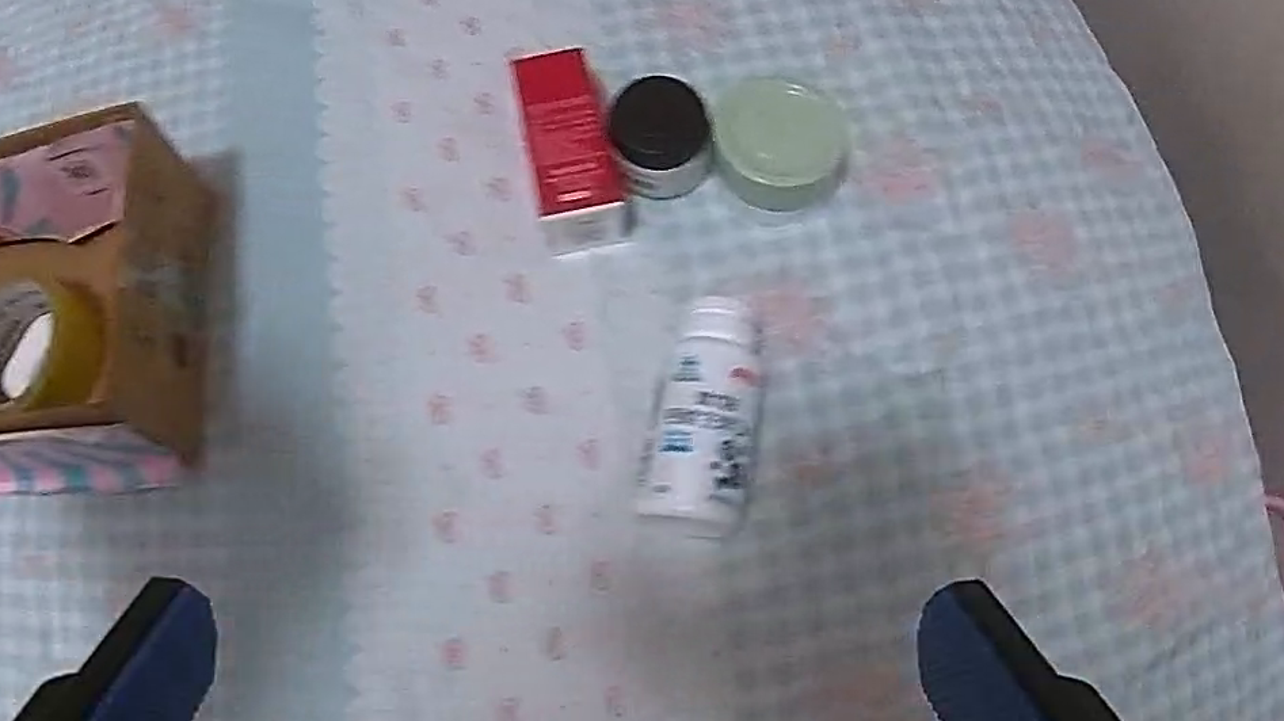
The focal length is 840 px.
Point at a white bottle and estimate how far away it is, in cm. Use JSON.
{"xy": [698, 456], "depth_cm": 35.0}
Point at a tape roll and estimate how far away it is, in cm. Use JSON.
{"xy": [29, 339], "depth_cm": 42.6}
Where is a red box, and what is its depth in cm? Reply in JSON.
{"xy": [556, 88], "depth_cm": 42.5}
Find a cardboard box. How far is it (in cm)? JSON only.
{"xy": [88, 199], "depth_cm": 42.5}
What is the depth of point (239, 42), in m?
0.503
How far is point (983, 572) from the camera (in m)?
0.353
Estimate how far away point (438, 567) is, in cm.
38.3
